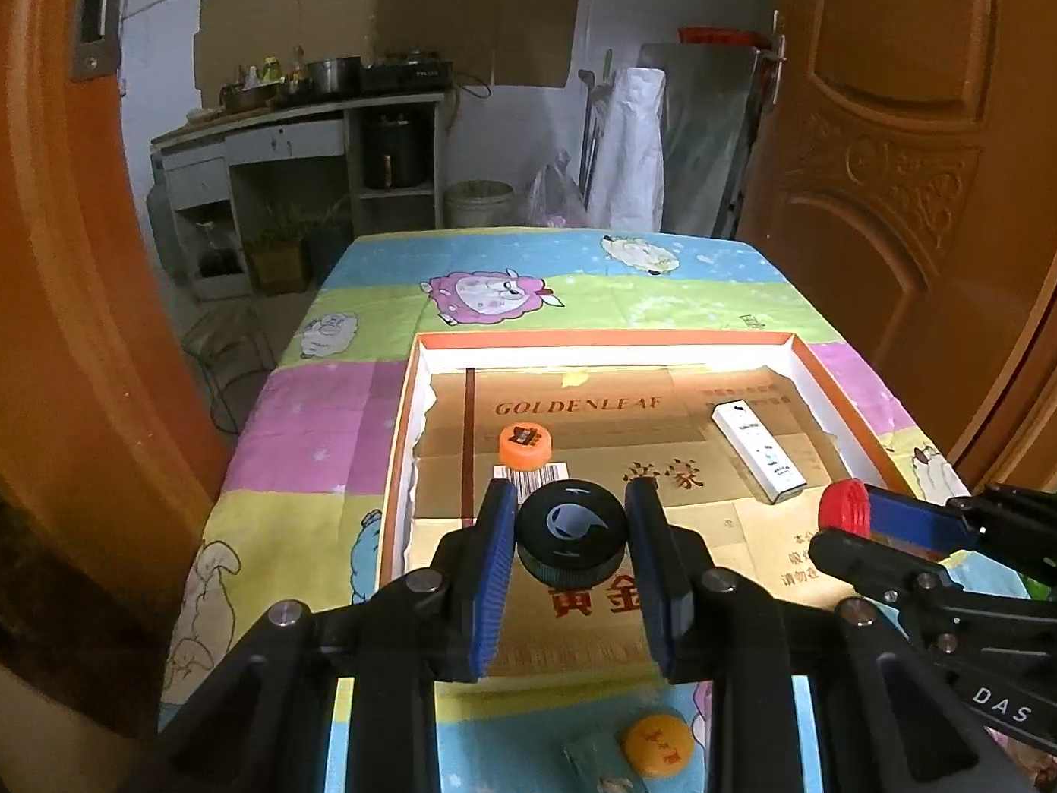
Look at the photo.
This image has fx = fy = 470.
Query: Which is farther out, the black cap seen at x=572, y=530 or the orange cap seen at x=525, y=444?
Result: I'd go with the orange cap.
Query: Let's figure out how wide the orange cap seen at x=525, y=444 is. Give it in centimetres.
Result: Best guess: 2.9 cm.
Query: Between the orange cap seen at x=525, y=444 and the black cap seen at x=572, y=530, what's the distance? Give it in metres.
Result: 0.142 m or so.
